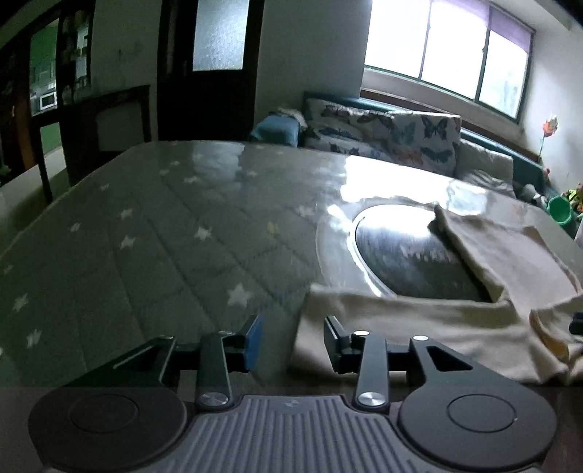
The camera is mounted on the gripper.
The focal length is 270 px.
As for the surface at x=394, y=325 and the surface at x=173, y=194, the farther away is the surface at x=173, y=194.
Of the pair the surface at x=348, y=243 and the surface at x=148, y=125, the one farther out is the surface at x=148, y=125.
The distance from the camera to the surface at x=268, y=383 is 6.5 in.
Measured from the camera, the surface at x=219, y=243 is 11.0 in away.
Straight-line distance, the surface at x=394, y=325 to the surface at x=268, y=383: 4.5 in.
